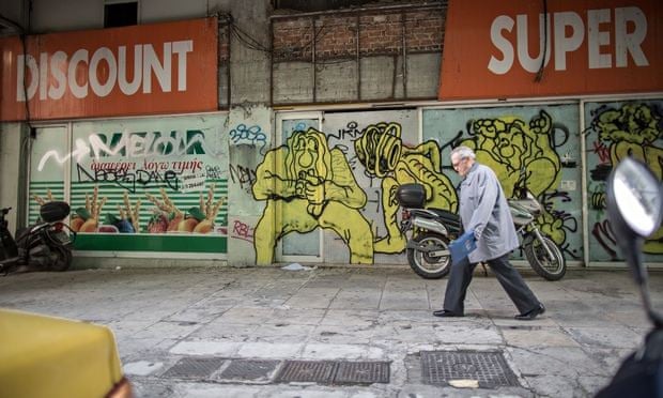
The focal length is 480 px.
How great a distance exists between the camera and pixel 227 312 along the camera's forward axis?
18.8 ft

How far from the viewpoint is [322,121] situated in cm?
905

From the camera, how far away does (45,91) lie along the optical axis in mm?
10016

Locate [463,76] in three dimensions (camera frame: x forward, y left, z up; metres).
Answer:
(8.47, -2.33, 2.16)

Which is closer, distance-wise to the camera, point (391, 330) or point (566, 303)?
point (391, 330)

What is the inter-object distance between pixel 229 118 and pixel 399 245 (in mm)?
3995

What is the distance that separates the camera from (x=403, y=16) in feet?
28.5

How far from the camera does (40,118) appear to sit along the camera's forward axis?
1003 centimetres

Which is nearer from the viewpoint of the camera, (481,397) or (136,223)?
(481,397)

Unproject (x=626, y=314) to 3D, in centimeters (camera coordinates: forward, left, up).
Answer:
(537, -329, -129)

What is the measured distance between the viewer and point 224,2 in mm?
9312

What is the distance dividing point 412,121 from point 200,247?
15.4ft

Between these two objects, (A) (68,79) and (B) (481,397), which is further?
(A) (68,79)

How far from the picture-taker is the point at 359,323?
514 cm

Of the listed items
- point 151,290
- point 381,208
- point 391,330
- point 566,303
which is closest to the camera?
point 391,330

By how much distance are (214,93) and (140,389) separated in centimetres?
671

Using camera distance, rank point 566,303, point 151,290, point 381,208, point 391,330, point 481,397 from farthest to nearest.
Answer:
point 381,208 > point 151,290 > point 566,303 > point 391,330 > point 481,397

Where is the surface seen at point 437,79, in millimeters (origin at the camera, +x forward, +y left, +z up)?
(8586, -1902, 2131)

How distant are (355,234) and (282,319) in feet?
11.9

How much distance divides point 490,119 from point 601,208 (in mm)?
2432

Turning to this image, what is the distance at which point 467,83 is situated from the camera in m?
8.46

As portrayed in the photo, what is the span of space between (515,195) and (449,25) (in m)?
3.21

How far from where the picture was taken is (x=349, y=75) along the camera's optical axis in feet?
28.9
